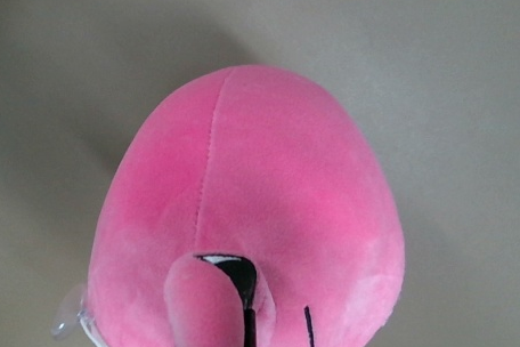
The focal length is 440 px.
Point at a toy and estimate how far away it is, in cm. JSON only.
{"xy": [249, 172], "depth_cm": 19.9}
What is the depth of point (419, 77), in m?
0.414
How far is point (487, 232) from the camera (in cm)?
43.9
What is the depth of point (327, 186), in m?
0.205
